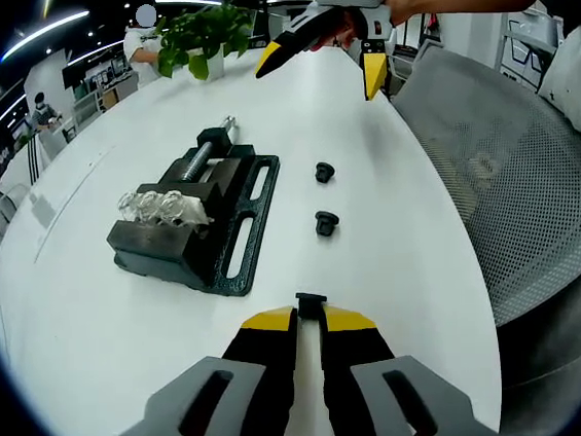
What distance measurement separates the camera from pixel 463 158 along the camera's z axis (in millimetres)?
198

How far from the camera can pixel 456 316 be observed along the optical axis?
0.355ft

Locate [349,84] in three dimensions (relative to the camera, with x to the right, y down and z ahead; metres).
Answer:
(0.143, -0.336, 0.459)

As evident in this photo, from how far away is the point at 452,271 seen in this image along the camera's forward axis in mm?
131

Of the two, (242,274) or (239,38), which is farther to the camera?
(239,38)

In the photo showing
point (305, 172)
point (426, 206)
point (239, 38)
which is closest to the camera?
point (426, 206)

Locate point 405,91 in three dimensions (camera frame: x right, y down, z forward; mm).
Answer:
(221, -249, 328)

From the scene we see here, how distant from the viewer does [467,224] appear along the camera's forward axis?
0.173 metres

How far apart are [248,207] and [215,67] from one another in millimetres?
659

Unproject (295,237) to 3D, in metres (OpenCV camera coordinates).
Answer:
(0.004, 0.014, 0.165)

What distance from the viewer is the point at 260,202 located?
184mm

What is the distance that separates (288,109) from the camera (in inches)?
13.38

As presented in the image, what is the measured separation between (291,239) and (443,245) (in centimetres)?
12.8

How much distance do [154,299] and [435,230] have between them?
23.5cm

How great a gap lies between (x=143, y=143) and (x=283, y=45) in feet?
0.966

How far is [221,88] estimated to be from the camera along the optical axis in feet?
1.615

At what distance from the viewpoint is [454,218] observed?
0.543 ft

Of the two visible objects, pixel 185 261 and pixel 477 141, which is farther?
pixel 477 141

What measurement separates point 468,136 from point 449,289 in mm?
205

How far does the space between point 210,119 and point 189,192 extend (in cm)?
26.2

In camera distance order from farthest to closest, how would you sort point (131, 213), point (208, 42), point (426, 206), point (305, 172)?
point (208, 42) > point (305, 172) > point (426, 206) > point (131, 213)

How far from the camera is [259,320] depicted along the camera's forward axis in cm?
9.4

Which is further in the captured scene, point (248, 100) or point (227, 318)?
point (248, 100)
